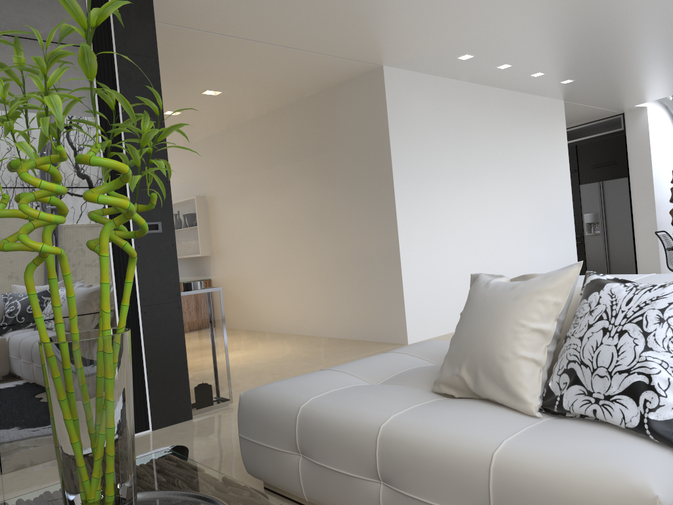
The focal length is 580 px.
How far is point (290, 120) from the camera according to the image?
7.25 meters

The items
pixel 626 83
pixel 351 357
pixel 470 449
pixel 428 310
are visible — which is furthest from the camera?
pixel 626 83

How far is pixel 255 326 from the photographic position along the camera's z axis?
8208mm

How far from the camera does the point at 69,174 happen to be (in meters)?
3.54

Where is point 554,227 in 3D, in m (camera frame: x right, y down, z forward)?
(3.06, -0.36, 8.18)

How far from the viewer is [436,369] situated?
8.70 ft

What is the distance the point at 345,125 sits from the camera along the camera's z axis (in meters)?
6.52

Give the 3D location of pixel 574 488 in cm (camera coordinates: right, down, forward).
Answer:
(61, 60, 149)

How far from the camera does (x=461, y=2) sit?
15.0ft

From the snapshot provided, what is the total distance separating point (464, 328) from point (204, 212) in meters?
7.23

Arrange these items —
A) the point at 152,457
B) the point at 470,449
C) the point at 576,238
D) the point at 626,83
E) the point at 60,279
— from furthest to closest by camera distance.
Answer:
the point at 576,238 > the point at 626,83 > the point at 60,279 > the point at 152,457 > the point at 470,449

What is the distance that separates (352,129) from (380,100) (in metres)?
0.51

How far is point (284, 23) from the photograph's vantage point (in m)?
4.66

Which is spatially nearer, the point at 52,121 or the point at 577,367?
the point at 577,367

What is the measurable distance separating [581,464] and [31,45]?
140 inches

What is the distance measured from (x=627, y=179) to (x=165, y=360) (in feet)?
29.2

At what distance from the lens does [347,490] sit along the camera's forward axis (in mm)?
2136

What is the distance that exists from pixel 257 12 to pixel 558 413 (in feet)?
12.0

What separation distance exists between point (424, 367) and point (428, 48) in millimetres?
3838

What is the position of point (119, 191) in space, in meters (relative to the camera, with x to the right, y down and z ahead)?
(-1.39, -0.39, 3.75)

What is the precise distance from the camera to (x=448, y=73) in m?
6.54

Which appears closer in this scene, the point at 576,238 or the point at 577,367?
the point at 577,367

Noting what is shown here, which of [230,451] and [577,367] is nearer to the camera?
[577,367]
